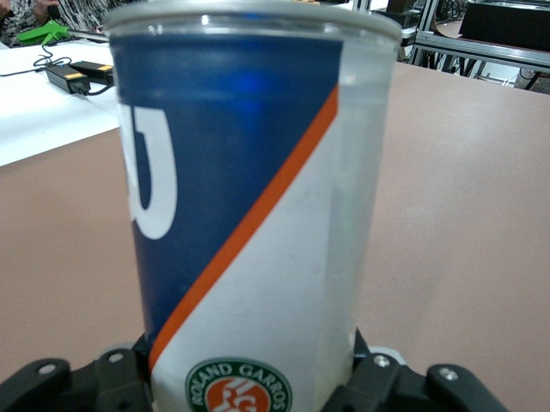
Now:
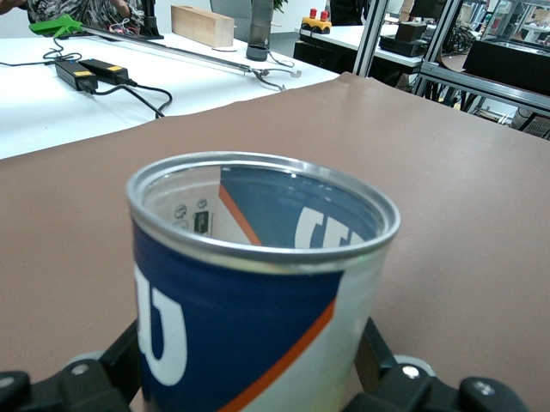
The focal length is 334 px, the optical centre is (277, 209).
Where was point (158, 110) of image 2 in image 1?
hidden
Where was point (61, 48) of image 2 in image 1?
[50, 54]
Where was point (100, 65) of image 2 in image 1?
[91, 66]
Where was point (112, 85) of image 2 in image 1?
[104, 84]
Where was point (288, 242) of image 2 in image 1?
hidden
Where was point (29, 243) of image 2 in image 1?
[37, 243]
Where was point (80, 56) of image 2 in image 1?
[70, 59]
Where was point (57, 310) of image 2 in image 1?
[70, 305]
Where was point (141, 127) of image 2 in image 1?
hidden
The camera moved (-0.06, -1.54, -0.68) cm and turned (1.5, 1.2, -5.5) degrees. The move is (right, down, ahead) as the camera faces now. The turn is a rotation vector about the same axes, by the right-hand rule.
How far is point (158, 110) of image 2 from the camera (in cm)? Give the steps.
In image 1: hidden, so can't triangulate
Estimated depth ≈ 65.3 cm
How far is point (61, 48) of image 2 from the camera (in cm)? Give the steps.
In image 1: (50, 54)
Lens distortion: small
Corrected for the turn = (50, 54) rotated by (-1.5, -1.2, 5.5) degrees = (58, 41)
Parallax in y = 41 - 48 = -7 px, too small to triangulate
Estimated depth ≈ 90.6 cm
